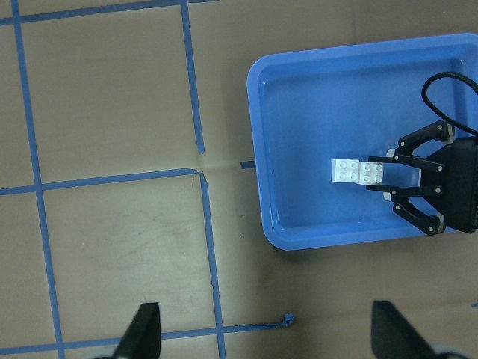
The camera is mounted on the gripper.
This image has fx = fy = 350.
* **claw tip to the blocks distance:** 36 centimetres
